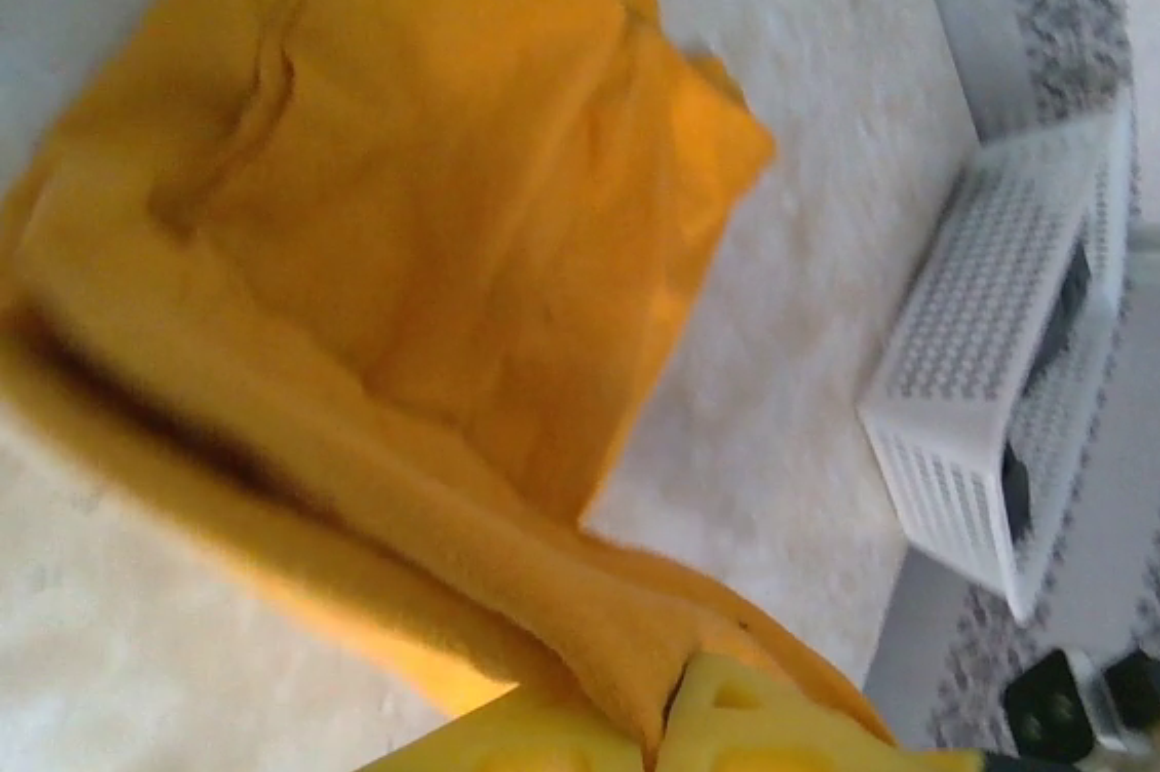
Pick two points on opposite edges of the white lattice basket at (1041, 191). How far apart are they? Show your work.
Physical size: about 33.5 cm
Edges: (935, 556), (1056, 128)
Size in the image = sqrt((1056 - 935)^2 + (556 - 128)^2) = 445 px
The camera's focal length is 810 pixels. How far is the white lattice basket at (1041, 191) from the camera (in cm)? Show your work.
Distance from the camera = focal length * physical size / size in the image = 810 * 33.5 / 445 = 61.0 cm
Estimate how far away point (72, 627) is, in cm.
20.3
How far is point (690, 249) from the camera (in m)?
0.359
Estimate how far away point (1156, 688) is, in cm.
26.8
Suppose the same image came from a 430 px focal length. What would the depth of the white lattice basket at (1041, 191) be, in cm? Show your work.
Distance from the camera = focal length * physical size / size in the image = 430 * 33.5 / 445 = 32.4 cm
